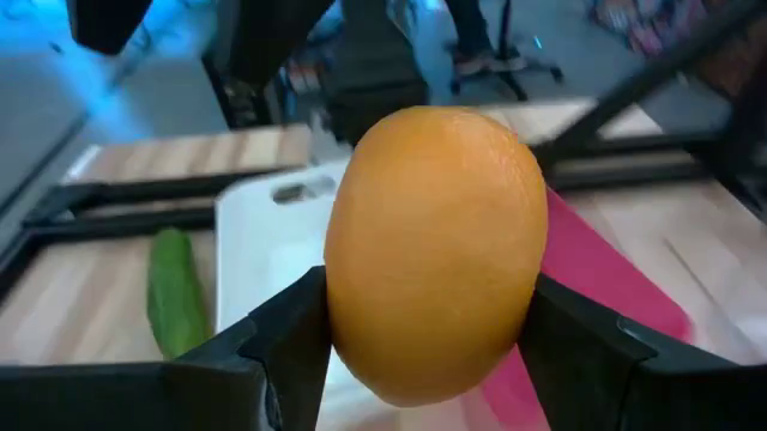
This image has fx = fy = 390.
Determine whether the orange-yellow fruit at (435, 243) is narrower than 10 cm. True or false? true
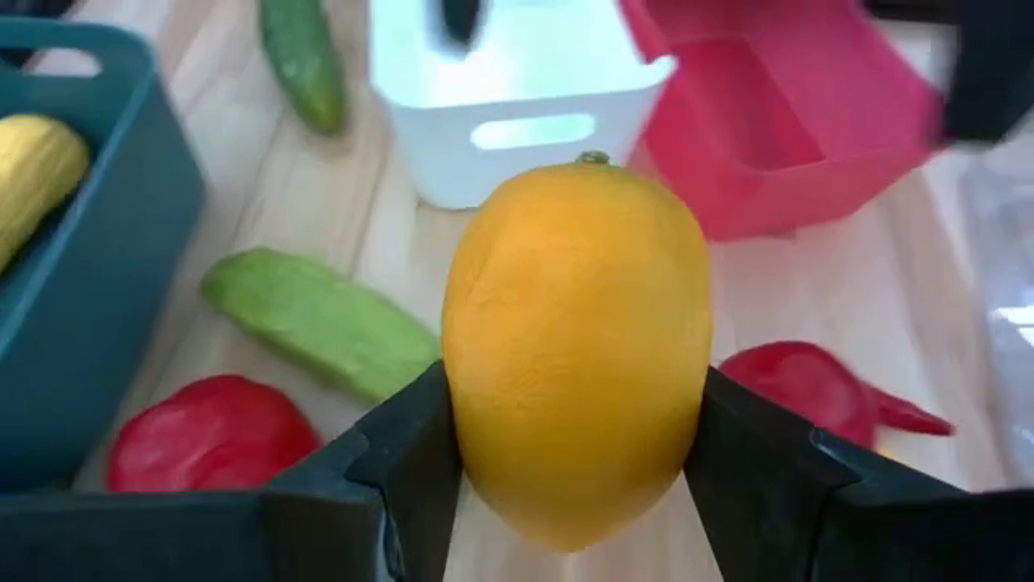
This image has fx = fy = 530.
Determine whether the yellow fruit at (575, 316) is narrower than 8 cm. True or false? true
